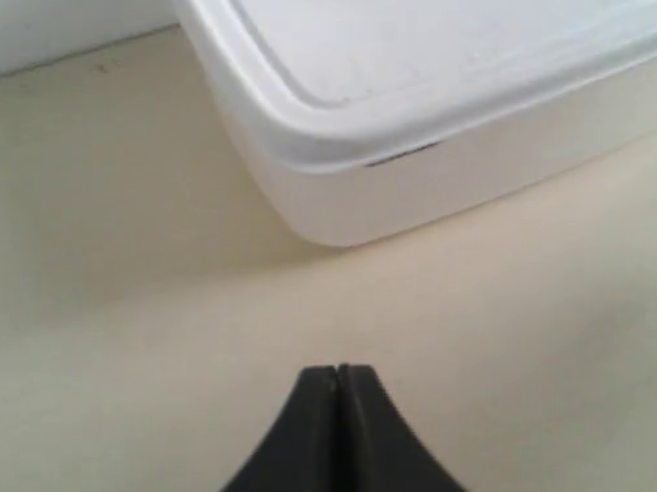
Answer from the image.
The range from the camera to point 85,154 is 239mm.
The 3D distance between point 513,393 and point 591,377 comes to 24mm.
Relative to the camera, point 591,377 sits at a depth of 194mm.
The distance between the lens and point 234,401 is 193mm.
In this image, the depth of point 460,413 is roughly 190mm.
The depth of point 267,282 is 212mm.
